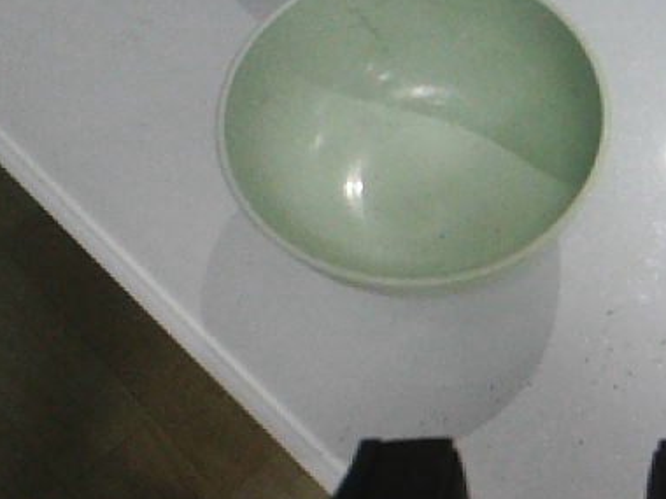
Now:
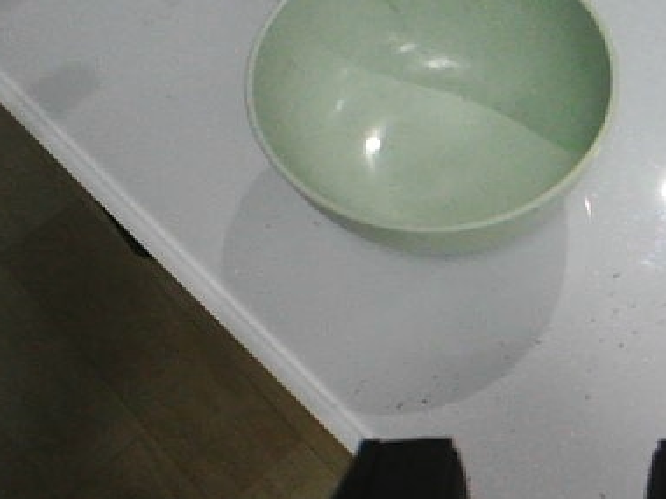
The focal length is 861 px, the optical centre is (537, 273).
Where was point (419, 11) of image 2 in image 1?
[402, 36]
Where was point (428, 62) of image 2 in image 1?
[413, 88]
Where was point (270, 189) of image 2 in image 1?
[251, 224]
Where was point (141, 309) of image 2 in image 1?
hidden
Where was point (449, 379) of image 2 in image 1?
[437, 425]
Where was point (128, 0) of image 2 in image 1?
[100, 20]
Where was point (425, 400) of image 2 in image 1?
hidden
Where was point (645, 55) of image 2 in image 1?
[641, 70]
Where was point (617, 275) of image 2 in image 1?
[611, 311]
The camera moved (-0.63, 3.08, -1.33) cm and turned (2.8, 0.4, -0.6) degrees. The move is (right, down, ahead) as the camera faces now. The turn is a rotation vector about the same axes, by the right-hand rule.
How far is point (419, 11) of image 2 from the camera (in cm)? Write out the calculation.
In image 1: (402, 36)
Lens distortion: small
Without the rotation = (402, 36) rotated by (-2.8, -0.4, 0.6) degrees = (400, 79)
Parallax in y = 79 − 11 = 68 px
Pixels from centre = 79 − 273 = -194 px
Depth = (focal length × move down − pixels from centre × move ahead) ÷ parallax = (861 × 3.08 − (-194) × (-1.33)) ÷ 68 = (2651.88 − 258.02) ÷ 68 = 2393.86 ÷ 68 = 35.2 cm
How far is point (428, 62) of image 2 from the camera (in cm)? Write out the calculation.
In image 1: (413, 88)
Lens distortion: small
Without the rotation = (413, 88) rotated by (-2.8, -0.4, 0.6) degrees = (410, 130)
Parallax in y = 130 − 62 = 68 px
Pixels from centre = 130 − 273 = -143 px
Depth = (focal length × move down − pixels from centre × move ahead) ÷ parallax = (861 × 3.08 − (-143) × (-1.33)) ÷ 68 = (2651.88 − 190.19) ÷ 68 = 2461.69 ÷ 68 = 36.2 cm
